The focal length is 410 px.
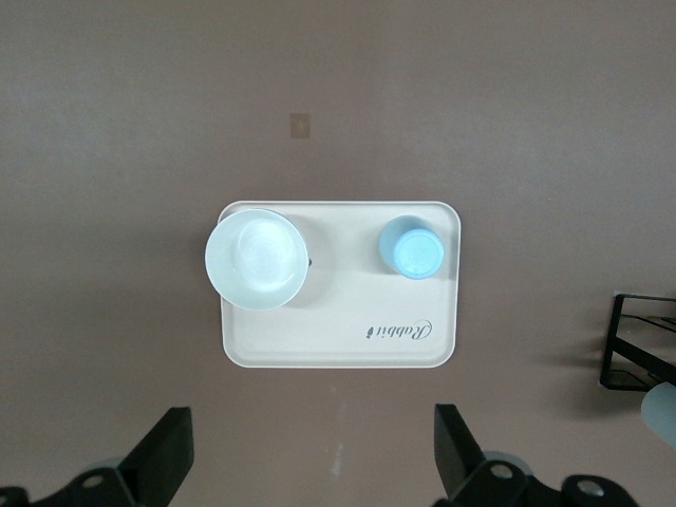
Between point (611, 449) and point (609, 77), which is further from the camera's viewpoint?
point (611, 449)

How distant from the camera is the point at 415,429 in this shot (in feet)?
1.878

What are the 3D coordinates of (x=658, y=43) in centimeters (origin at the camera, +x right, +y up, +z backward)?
(38.0, 25.7, -48.9)

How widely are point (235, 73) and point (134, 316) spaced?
0.340 meters

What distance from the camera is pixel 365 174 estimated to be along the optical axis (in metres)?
0.514

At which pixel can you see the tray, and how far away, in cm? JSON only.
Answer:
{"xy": [306, 338], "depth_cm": 54.9}

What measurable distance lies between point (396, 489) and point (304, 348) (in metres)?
0.252

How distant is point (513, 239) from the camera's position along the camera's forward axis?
0.528 meters

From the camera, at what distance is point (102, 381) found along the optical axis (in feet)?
1.836

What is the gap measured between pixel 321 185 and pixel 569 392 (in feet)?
1.454

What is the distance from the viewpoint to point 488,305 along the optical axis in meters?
0.543

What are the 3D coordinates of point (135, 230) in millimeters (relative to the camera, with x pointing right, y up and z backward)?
(-265, 35, -525)

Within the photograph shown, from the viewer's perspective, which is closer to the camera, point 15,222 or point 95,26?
point 95,26

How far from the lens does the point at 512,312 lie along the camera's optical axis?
0.545 metres

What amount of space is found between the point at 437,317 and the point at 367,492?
28.0 centimetres

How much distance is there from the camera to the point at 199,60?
0.492m

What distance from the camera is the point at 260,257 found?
1.689 ft
